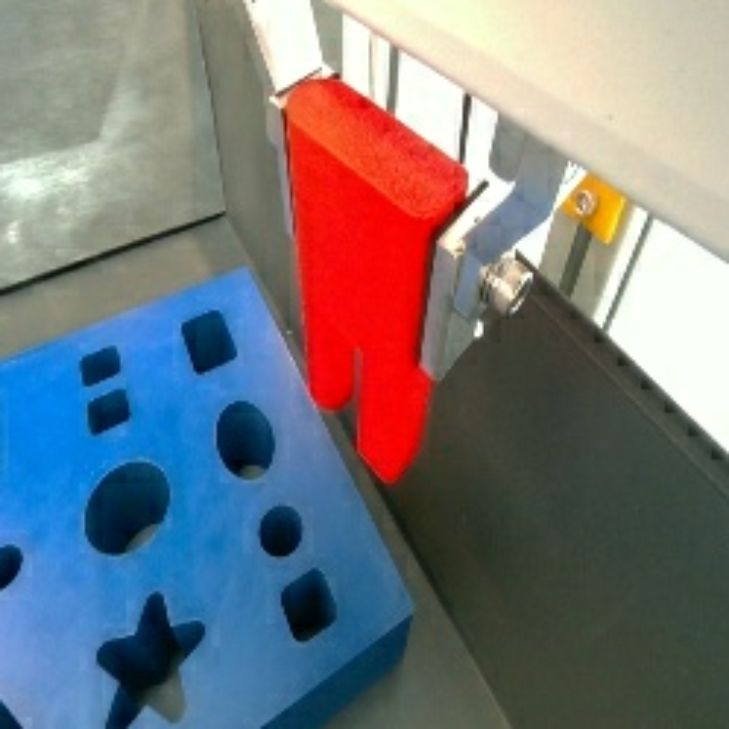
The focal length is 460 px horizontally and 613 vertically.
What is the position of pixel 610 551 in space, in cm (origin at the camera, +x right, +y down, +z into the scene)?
(9.9, 5.6, 18.4)

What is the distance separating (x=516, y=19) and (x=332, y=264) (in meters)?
0.076

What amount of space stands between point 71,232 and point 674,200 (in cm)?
47.9

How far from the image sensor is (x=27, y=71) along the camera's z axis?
408mm

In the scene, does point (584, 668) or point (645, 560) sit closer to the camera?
point (645, 560)

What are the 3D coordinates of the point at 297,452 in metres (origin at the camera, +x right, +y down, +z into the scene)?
(-0.038, 0.037, 0.259)

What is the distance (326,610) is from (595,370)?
15.3 centimetres

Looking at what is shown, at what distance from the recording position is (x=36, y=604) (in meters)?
0.206

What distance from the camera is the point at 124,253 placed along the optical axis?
43.3cm

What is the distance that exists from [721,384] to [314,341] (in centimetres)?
20.0

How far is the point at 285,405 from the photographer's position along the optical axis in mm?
277

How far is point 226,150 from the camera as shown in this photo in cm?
45.4

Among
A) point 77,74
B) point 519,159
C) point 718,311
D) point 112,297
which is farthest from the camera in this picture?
point 77,74

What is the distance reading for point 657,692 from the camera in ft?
0.573

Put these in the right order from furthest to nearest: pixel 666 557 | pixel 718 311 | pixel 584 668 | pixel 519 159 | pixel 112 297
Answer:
pixel 112 297 → pixel 718 311 → pixel 584 668 → pixel 666 557 → pixel 519 159

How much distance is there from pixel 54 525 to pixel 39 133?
32.0 centimetres

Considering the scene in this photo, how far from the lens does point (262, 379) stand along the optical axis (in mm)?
287

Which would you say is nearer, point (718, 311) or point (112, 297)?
point (718, 311)

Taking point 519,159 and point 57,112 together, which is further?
point 57,112

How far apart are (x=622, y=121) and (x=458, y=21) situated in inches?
1.16

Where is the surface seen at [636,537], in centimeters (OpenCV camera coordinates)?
(10.3, 4.9, 17.5)

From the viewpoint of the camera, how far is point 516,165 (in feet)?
0.302

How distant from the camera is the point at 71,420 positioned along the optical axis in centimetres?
26.3
